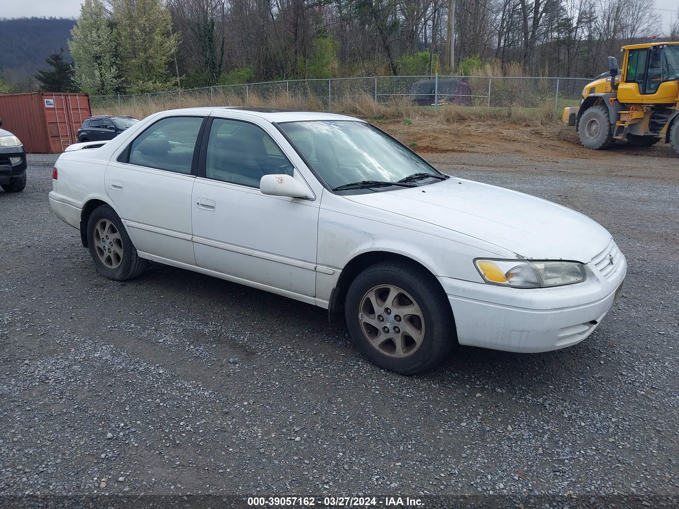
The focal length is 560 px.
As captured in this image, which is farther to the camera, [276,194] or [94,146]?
[94,146]

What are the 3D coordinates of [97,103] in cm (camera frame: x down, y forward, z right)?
(-904, 3388, -1453)

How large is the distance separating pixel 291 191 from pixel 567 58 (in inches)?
1867

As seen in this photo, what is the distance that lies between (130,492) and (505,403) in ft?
6.61

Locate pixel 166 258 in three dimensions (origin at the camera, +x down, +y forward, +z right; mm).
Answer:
(29, 4668, -1431)

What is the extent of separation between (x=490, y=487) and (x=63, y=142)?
2298 centimetres

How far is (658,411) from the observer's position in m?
3.13

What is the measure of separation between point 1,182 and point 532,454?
10486 mm

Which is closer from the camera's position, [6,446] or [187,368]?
[6,446]

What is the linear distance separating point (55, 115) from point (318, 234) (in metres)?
21.3

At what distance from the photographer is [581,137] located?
1777cm

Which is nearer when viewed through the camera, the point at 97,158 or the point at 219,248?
the point at 219,248

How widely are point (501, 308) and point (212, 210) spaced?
2238 mm

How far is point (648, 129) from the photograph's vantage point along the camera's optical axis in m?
15.8

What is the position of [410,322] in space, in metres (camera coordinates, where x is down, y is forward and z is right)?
(0.42, 3.44, 0.43)

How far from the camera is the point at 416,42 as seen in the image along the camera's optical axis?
39.1 m

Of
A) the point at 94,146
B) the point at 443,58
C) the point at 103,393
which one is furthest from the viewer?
the point at 443,58

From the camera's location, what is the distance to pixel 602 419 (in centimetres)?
305

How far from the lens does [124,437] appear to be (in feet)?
9.42

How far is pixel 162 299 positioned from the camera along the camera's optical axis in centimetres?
482

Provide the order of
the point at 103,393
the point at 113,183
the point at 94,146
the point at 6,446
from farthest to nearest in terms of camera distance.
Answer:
1. the point at 94,146
2. the point at 113,183
3. the point at 103,393
4. the point at 6,446

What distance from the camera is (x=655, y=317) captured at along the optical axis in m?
4.47

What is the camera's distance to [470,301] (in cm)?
315
